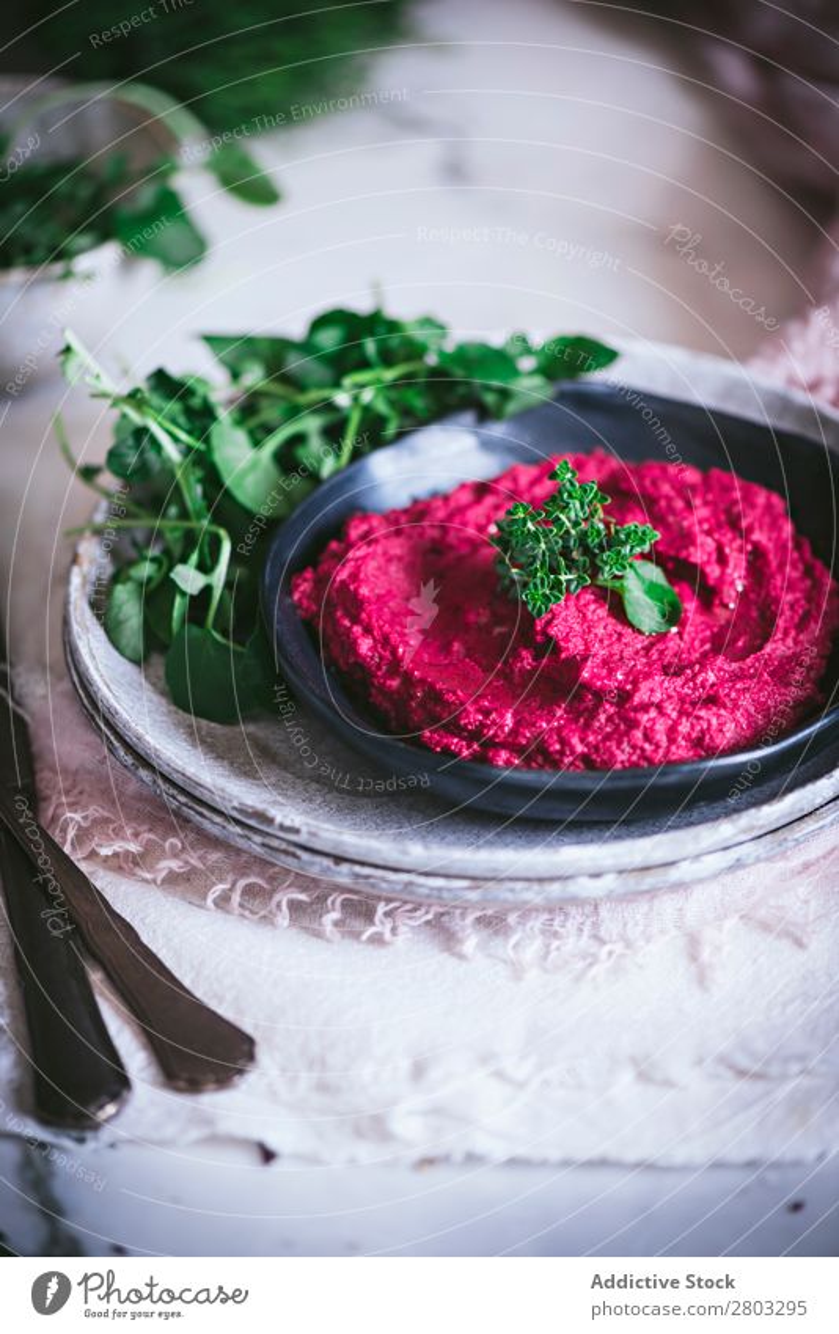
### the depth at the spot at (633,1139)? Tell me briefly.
The spot at (633,1139) sits about 17.0 inches away.

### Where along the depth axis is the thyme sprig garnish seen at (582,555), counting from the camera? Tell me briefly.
18.3 inches, roughly.

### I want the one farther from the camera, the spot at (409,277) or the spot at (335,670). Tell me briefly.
The spot at (409,277) is further away.

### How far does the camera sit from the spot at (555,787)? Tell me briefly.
Close to 17.1 inches.

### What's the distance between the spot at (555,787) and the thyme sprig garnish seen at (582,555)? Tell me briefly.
Looks like 2.6 inches.

